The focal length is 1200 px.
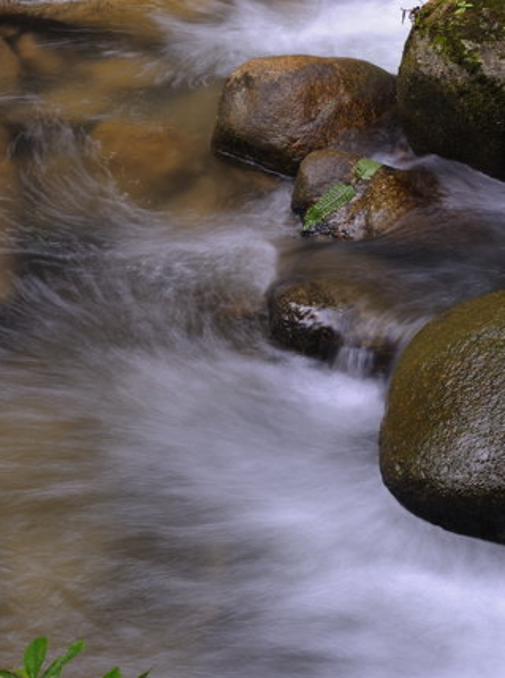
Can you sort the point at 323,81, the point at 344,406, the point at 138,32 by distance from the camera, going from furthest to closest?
the point at 138,32 > the point at 323,81 > the point at 344,406

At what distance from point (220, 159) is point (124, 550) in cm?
209

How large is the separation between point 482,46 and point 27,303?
2.01 metres

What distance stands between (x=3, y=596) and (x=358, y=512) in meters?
1.09

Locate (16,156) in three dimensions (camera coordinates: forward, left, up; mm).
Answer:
(5336, 1044, 813)

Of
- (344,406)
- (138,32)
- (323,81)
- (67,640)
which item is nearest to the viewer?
(67,640)

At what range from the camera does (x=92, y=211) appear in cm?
511

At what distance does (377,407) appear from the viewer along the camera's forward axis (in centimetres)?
415

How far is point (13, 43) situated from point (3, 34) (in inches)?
4.1

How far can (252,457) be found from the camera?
4154 mm

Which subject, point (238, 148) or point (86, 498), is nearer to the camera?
point (86, 498)

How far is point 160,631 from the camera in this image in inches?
138

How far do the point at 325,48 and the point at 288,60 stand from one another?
0.88 m

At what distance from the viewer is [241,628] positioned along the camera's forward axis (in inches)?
140

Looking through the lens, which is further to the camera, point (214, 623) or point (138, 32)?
point (138, 32)

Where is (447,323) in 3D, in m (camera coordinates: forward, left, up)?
(3.79, -0.62, 0.05)

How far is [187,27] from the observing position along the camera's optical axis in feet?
20.1

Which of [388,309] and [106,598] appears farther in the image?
[388,309]

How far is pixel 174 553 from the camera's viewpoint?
375 centimetres

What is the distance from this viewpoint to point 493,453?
11.1 ft

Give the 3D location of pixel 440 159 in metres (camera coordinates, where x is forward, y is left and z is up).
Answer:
(4.88, -0.78, 0.74)

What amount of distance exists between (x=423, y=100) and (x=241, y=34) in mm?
1760

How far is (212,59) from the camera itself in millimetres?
5935
